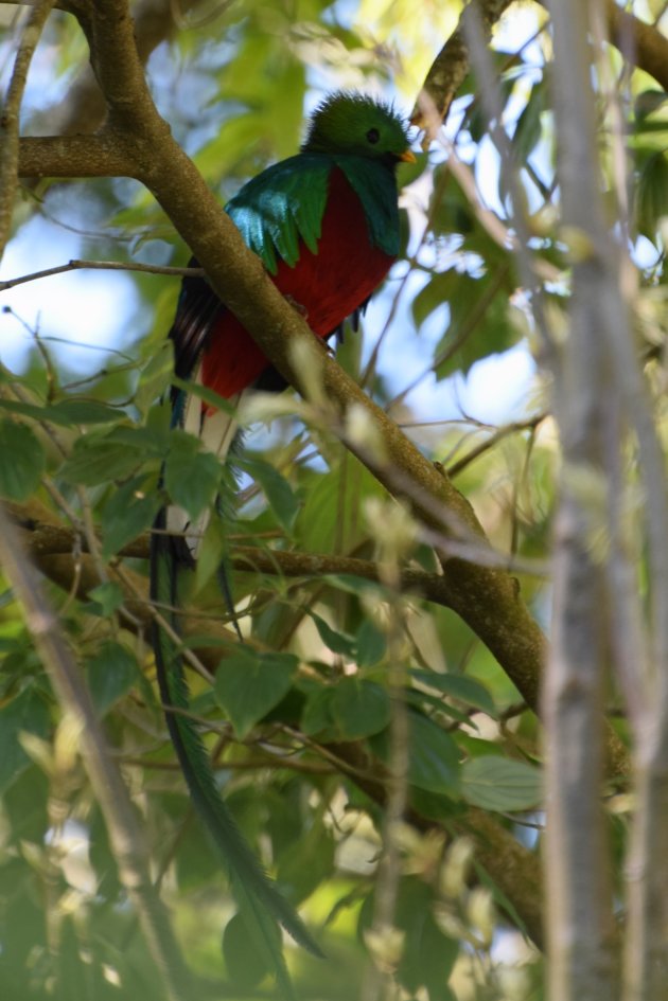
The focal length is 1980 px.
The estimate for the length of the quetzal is 0.79m.
